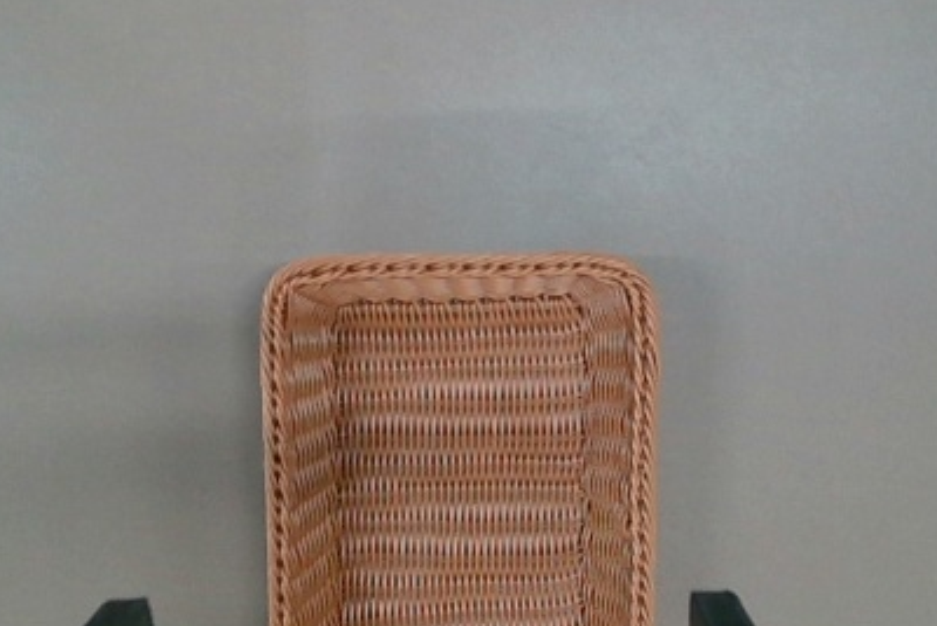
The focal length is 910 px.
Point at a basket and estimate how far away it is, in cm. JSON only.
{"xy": [460, 404], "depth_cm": 62.0}
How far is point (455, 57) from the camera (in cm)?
60.2
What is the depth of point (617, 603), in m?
0.604
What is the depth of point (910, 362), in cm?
61.9
